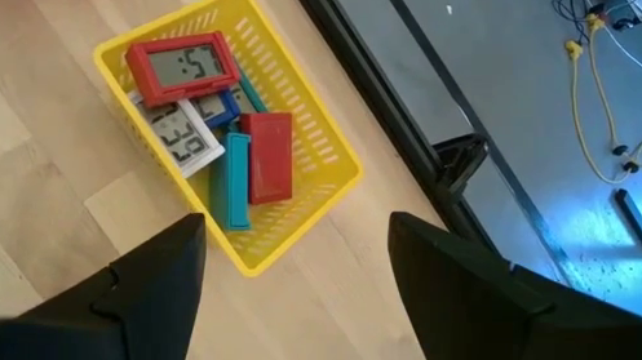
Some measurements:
**Question:** When handing tools across in bottom-to-top image order, which of the blue block located at [229, 168] or the red digital clock passes over last?
**Answer:** the red digital clock

**Question:** Should the robot plan a narrower path for the blue block located at [229, 168] than for the yellow bin located at [229, 13]?
**Answer:** yes

**Question:** Claim one: the red digital clock is longer than the yellow bin located at [229, 13]. Claim two: the red digital clock is shorter than the yellow bin located at [229, 13]. Which one can be rejected, claim two or claim one?
**Answer:** claim one

**Question:** Is the red digital clock neither right of the centre nor in the exact middle of the photo?
**Answer:** yes

